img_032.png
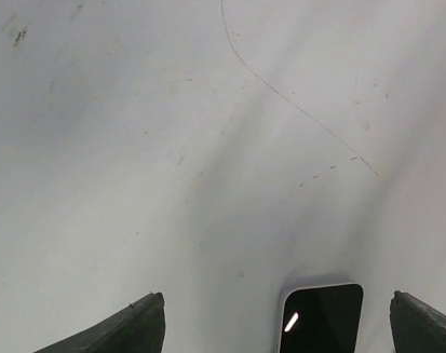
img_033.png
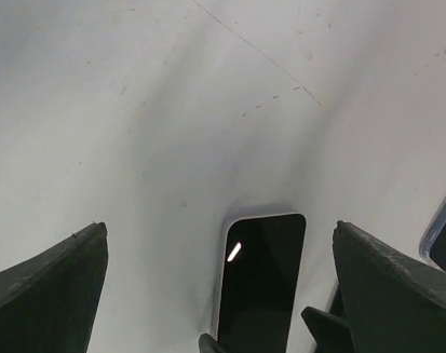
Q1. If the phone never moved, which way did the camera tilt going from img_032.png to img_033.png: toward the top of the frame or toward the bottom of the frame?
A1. toward the bottom of the frame

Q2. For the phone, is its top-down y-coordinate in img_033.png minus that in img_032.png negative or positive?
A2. negative

